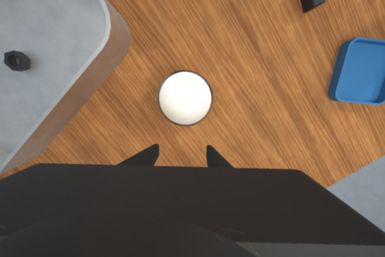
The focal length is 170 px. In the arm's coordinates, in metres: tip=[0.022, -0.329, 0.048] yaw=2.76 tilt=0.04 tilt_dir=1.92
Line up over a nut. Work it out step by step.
Nut: at (13, 62)
Going straight down, the gripper lands at: (186, 125)
Gap right in the picture ≈ -0.265 m
Gap up in the picture ≈ 0.090 m
Picture right, in the arm's axes = (cos(yaw), sin(yaw)) = (cos(2.76), sin(2.76)) = (-0.928, 0.372)
Picture up, in the arm's axes = (-sin(yaw), cos(yaw)) = (-0.372, -0.928)
Move = gap right · picture right + gap up · picture up = -0.265 · (-0.928, 0.372) + 0.090 · (-0.372, -0.928) = (0.212, -0.182) m
New position = tip + move = (0.022, -0.329) + (0.212, -0.182) = (0.234, -0.511) m
Length of the move = √(0.212² + (-0.182)²) = 0.279 m
Lined up before the move (within 0.02 m)? 0.279 ≥ 0.02, so no
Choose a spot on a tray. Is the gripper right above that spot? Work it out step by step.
Tray: at (365, 70)
Going straight down, the gripper lands at: (186, 125)
Gap right in the picture ≈ 0.293 m
Gap up in the picture ≈ 0.091 m
Picture right, in the arm's axes = (cos(yaw), sin(yaw)) = (cos(2.76), sin(2.76)) = (-0.928, 0.372)
Picture up, in the arm's axes = (-sin(yaw), cos(yaw)) = (-0.372, -0.928)
Move = gap right · picture right + gap up · picture up = 0.293 · (-0.928, 0.372) + 0.091 · (-0.372, -0.928) = (-0.306, 0.025) m
New position = tip + move = (0.022, -0.329) + (-0.306, 0.025) = (-0.284, -0.304) m
Length of the move = √((-0.306)² + 0.025²) = 0.307 m
Lined up (within 0.02 m)? 0.307 ≥ 0.02, so no
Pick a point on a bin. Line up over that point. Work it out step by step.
Bin: at (34, 89)
Going straight down, the gripper lands at: (186, 125)
Gap right in the picture ≈ -0.249 m
Gap up in the picture ≈ 0.050 m
Picture right, in the arm's axes = (cos(yaw), sin(yaw)) = (cos(2.76), sin(2.76)) = (-0.928, 0.372)
Picture up, in the arm's axes = (-sin(yaw), cos(yaw)) = (-0.372, -0.928)
Move = gap right · picture right + gap up · picture up = -0.249 · (-0.928, 0.372) + 0.050 · (-0.372, -0.928) = (0.212, -0.139) m
New position = tip + move = (0.022, -0.329) + (0.212, -0.139) = (0.234, -0.468) m
Length of the move = √(0.212² + (-0.139)²) = 0.254 m
Lined up before the move (within 0.02 m)? 0.254 ≥ 0.02, so no
